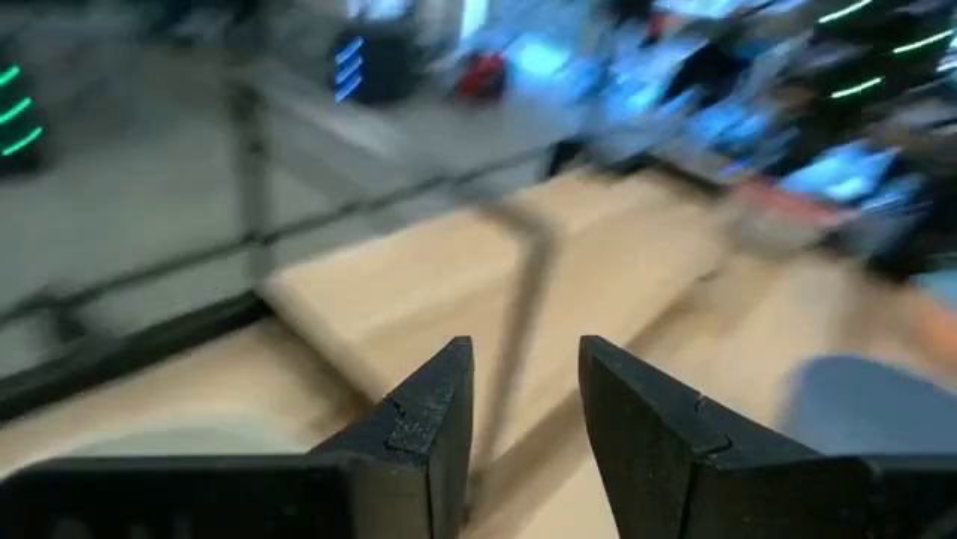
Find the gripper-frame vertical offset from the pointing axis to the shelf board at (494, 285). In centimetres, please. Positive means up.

-9

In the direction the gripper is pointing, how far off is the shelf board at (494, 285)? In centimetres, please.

27

